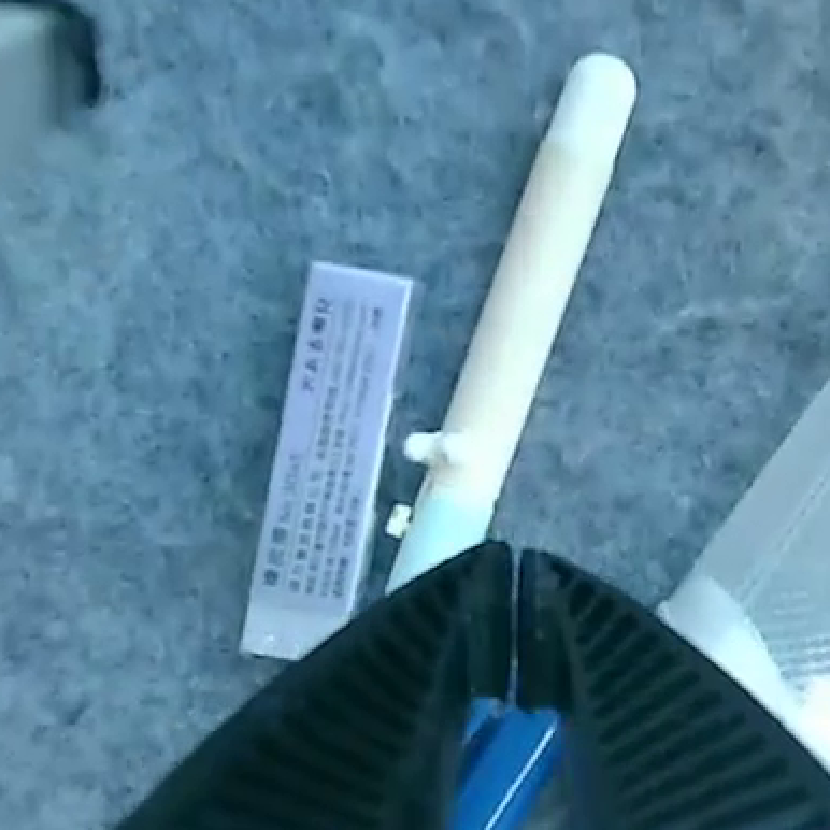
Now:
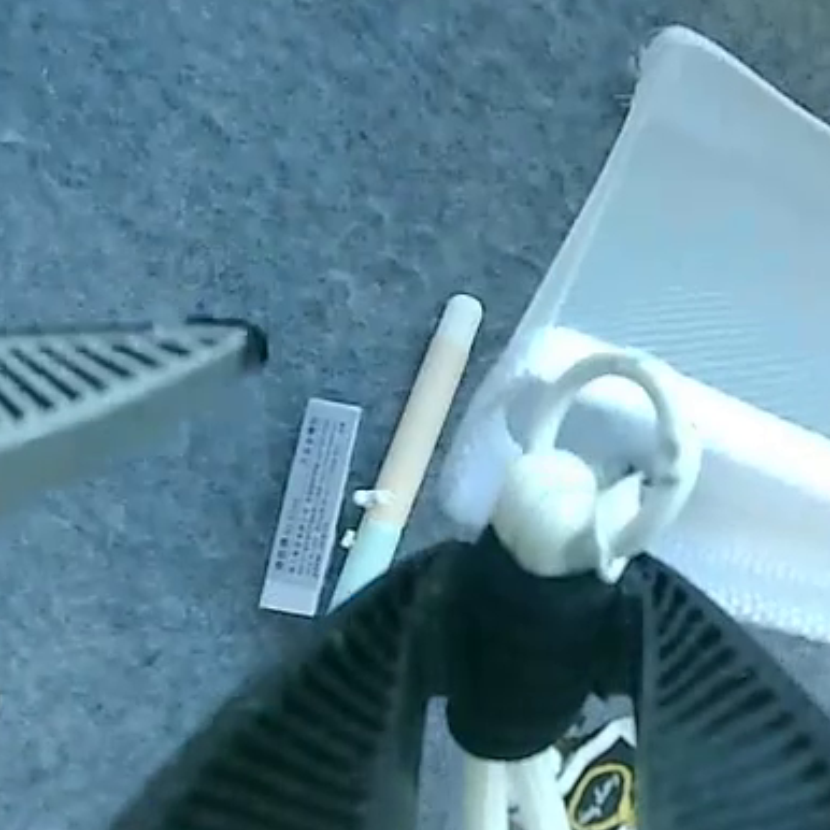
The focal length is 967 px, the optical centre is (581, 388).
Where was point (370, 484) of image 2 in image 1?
[436, 422]
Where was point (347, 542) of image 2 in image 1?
[397, 528]
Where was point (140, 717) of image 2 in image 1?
[65, 808]
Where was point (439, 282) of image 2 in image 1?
[551, 35]
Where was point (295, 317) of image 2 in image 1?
[286, 108]
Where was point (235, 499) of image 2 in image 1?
[199, 445]
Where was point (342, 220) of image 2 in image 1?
out of view
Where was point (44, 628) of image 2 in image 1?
out of view
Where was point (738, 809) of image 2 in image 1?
on the gripper
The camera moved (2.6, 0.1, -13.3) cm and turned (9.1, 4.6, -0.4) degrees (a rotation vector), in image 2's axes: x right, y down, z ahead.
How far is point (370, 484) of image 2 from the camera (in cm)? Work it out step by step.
Match in image 1: (436, 422)
Lens distortion: small
With the camera's turn undone = (436, 422) rotated by (-9.1, -4.6, 0.4) degrees = (351, 578)
Disparity in y = 578 - 484 = 94 px
Pixels from centre = 578 - 388 = 190 px
Depth = (focal length · move down - pixels from centre · move ahead) / disparity = (967 · 0.1 - 190 · (-13.3)) / 94 = (96.7 - (-2527)) / 94 = 2623.7 / 94 = 27.9 cm
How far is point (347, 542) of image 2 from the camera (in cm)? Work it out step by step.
Match in image 1: (397, 528)
Lens distortion: small
With the camera's turn undone = (397, 528) rotated by (-9.1, -4.6, 0.4) degrees = (305, 693)
Disparity in y = 693 - 542 = 151 px
Pixels from centre = 693 - 388 = 305 px
Depth = (focal length · move down - pixels from centre · move ahead) / disparity = (967 · 0.1 - 305 · (-13.3)) / 151 = (96.7 - (-4056.5)) / 151 = 4153.2 / 151 = 27.5 cm
